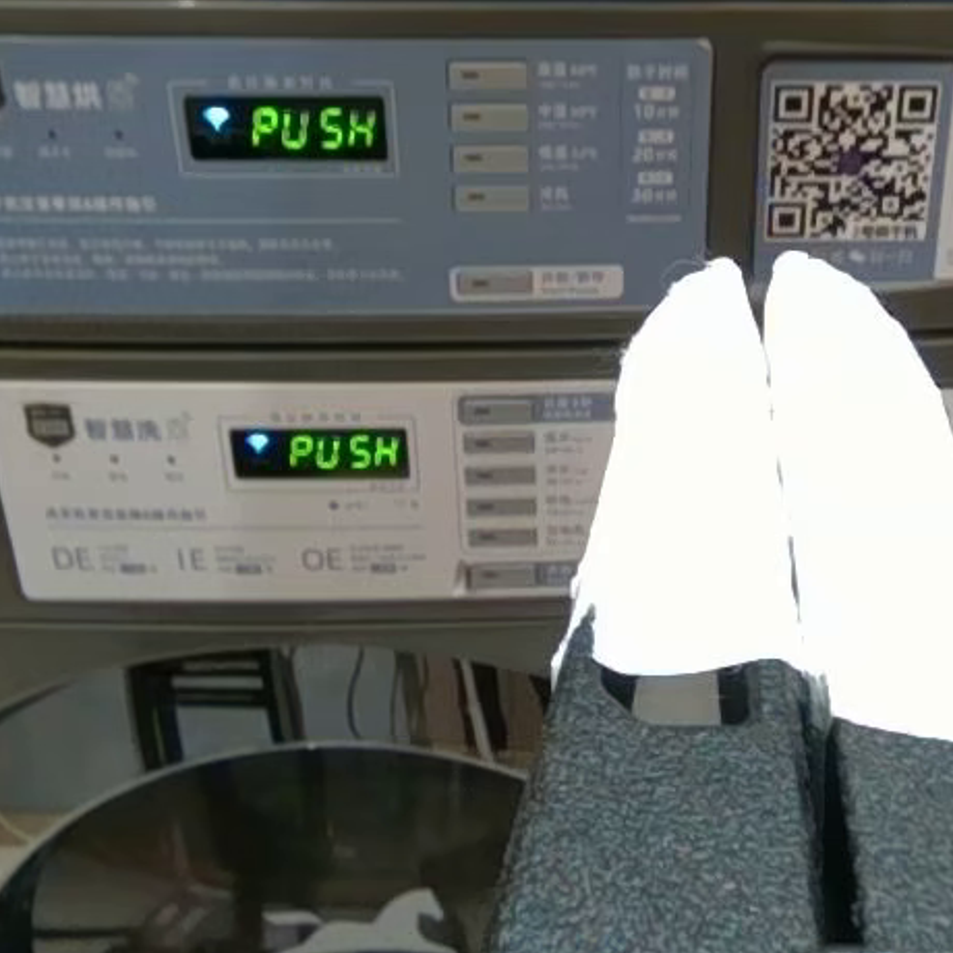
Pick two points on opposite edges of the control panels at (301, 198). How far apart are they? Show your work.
Actual size: about 10.1 cm
Opposite edges: (301, 310), (302, 39)
Size in the image = sqrt((302 - 301)^2 + (310 - 39)^2) = 271 px
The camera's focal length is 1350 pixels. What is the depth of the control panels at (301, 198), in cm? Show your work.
Distance = focal length * actual size / size in the image = 1350 * 10.1 / 271 = 50.3 cm
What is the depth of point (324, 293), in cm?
50.3
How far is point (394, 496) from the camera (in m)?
0.548
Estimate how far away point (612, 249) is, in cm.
50.3
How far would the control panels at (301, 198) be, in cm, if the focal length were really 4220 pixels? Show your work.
Distance = focal length * actual size / size in the image = 4220 * 10.1 / 271 = 157.3 cm
